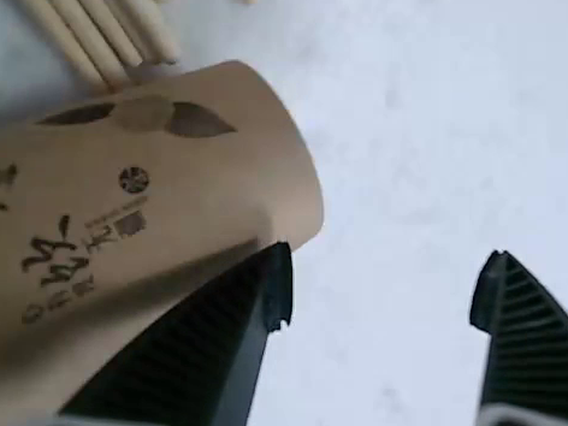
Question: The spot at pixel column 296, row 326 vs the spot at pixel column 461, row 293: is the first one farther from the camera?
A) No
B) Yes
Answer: A) No

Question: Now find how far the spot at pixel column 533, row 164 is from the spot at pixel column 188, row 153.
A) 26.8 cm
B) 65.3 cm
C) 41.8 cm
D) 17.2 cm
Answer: D) 17.2 cm

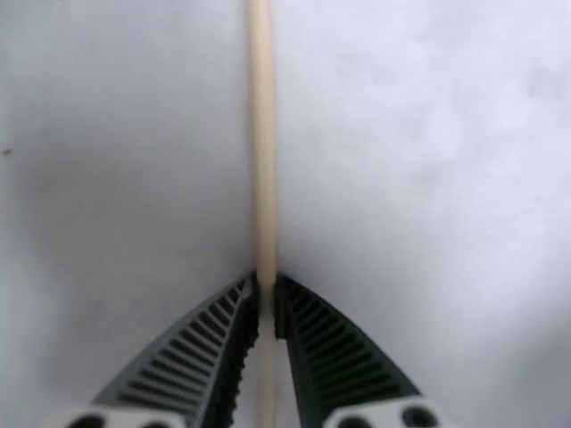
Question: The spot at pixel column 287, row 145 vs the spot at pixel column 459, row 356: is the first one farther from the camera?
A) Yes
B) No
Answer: B) No

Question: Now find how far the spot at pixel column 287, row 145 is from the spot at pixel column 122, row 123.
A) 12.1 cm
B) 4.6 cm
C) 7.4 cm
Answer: B) 4.6 cm

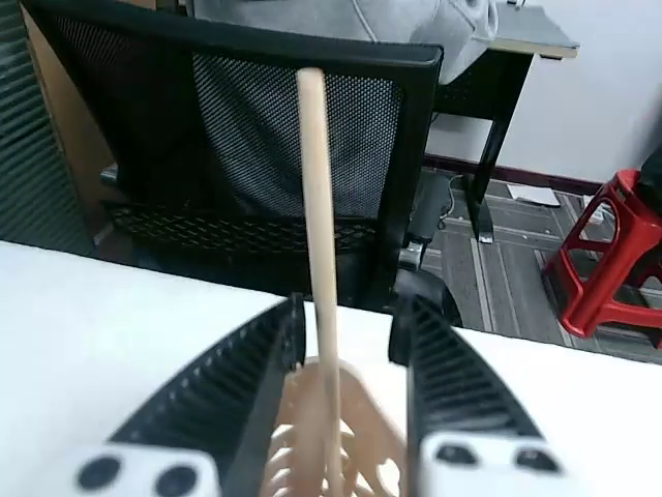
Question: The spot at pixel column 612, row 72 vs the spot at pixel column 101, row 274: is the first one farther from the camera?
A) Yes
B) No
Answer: A) Yes

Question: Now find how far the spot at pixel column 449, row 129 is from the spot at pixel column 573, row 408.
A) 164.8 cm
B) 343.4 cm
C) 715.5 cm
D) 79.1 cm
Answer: A) 164.8 cm

